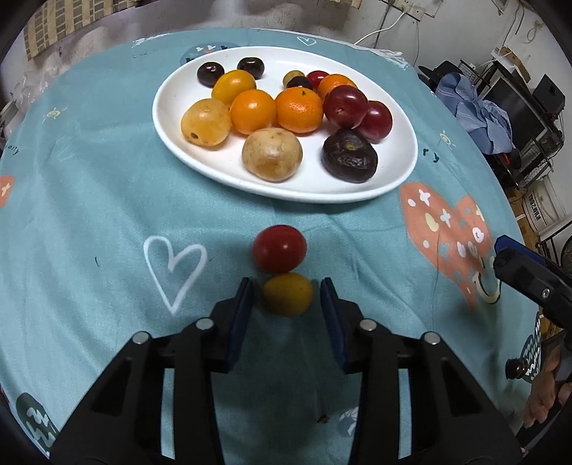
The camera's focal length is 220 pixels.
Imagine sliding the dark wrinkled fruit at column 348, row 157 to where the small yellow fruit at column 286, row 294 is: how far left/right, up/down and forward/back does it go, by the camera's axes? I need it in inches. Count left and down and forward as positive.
(1.8, 3.3, -1.7)
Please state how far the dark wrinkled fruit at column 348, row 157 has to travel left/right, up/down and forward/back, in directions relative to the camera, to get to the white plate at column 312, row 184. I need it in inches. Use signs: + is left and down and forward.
(1.0, 0.8, 0.3)
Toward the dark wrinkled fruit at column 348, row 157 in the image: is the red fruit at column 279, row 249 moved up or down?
up
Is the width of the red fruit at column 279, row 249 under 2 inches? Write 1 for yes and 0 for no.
1
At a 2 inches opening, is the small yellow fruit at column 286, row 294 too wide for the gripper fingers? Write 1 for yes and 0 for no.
0
